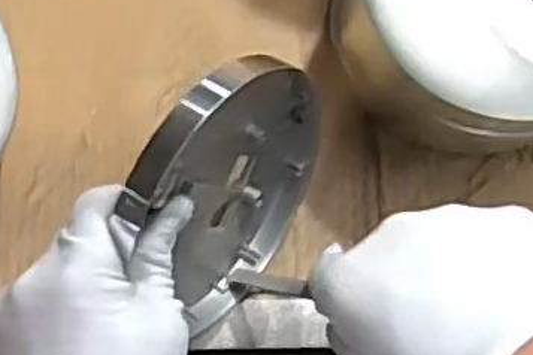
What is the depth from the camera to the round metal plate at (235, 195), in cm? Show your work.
Edges: (217, 69), (216, 327)
Real size across the view ≈ 11.8 cm
Size in pixels = √((217 - 216)² + (327 - 69)²) = 258 px
Focal length ≈ 890 px
Depth = focal length · real size / size in pixels = 890 · 11.8 / 258 = 40.7 cm
